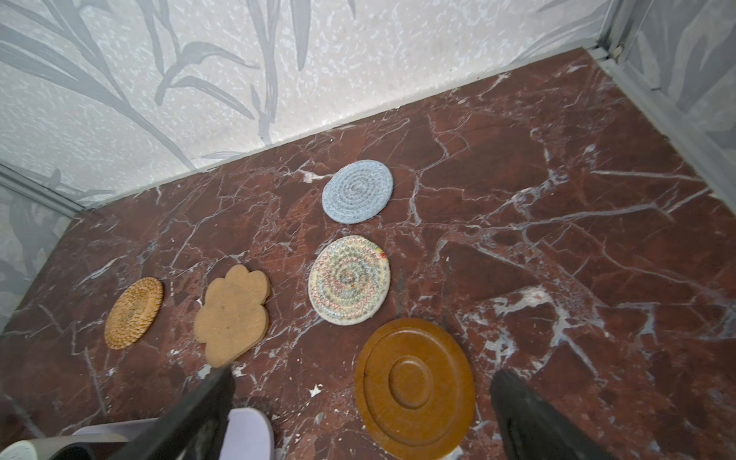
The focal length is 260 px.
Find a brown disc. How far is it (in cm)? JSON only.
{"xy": [414, 388], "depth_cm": 24.5}
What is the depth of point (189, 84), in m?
0.457
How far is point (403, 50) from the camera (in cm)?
42.1
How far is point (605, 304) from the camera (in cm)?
22.9
